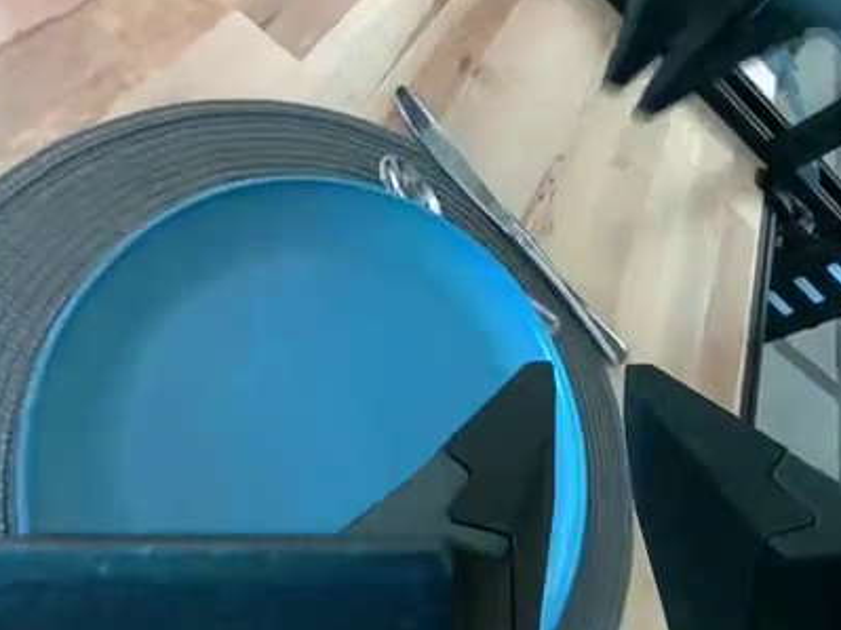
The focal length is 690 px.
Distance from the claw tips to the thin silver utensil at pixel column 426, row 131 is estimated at 14 in.
